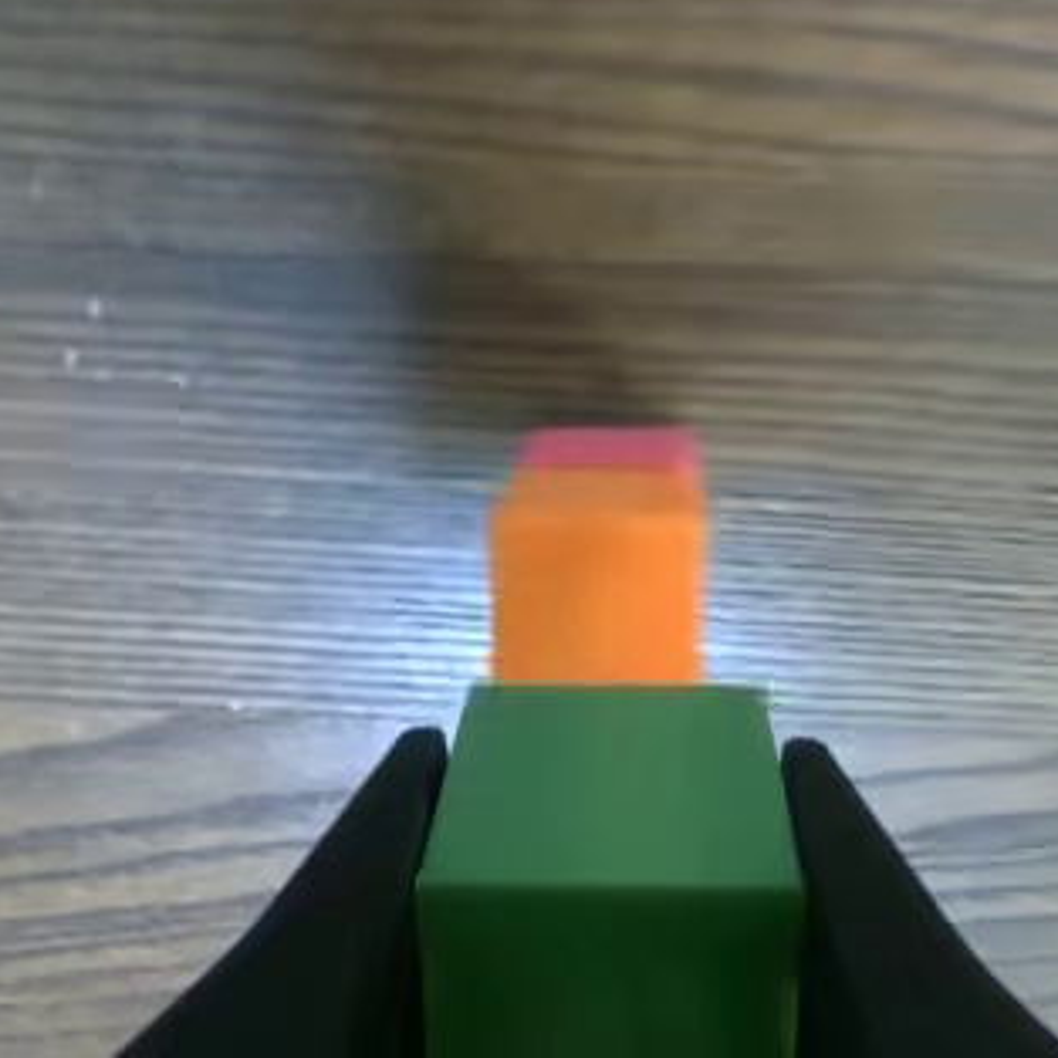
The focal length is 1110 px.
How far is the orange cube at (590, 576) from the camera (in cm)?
13.3
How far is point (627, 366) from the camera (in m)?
0.204
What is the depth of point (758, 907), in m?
0.073
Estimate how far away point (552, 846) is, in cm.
7.7
